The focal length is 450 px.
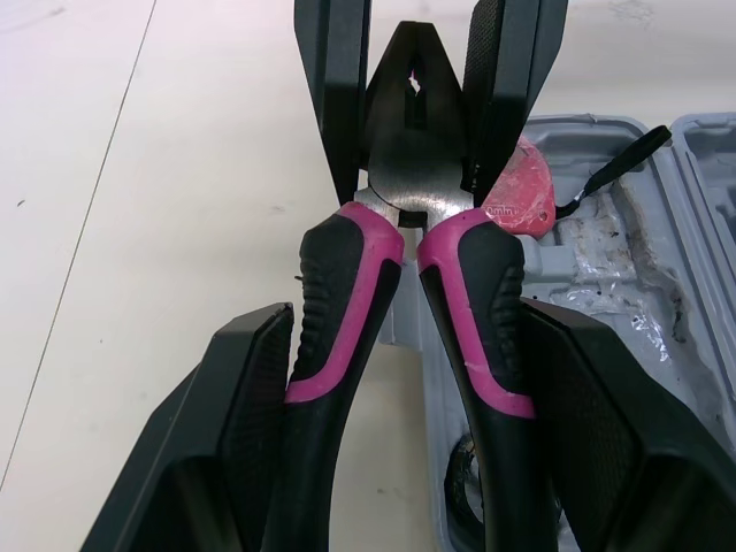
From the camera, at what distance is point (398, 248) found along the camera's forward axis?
101 mm

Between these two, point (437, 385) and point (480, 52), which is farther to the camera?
point (437, 385)

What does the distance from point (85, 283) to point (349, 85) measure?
218 mm

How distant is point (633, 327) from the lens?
7.84 inches

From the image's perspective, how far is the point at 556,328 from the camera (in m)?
0.075

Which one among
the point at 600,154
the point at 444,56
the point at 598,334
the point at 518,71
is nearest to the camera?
the point at 598,334

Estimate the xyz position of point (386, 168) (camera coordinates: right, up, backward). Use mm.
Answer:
(5, 24, -102)

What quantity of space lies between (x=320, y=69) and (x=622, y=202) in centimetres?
18.1

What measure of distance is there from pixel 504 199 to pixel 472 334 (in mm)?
150

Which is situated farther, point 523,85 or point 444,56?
point 444,56

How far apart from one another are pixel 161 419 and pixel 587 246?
0.688ft

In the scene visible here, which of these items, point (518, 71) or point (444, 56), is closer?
point (518, 71)

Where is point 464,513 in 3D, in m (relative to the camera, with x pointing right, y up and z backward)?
(0.035, -0.086, -0.162)

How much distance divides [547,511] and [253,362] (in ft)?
0.176

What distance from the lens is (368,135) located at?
4.20 inches

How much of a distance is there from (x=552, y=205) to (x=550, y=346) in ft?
0.504

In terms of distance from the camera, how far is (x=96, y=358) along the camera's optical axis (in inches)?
9.03

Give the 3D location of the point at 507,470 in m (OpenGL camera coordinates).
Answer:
(0.024, -0.033, -0.075)

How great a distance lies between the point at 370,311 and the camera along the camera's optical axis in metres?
0.092

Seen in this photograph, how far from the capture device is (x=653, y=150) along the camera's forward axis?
0.692 feet

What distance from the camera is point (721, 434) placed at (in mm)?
170

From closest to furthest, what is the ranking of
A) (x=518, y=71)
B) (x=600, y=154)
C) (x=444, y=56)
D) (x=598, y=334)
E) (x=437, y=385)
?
1. (x=598, y=334)
2. (x=518, y=71)
3. (x=444, y=56)
4. (x=437, y=385)
5. (x=600, y=154)

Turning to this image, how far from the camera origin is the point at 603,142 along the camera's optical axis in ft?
0.755
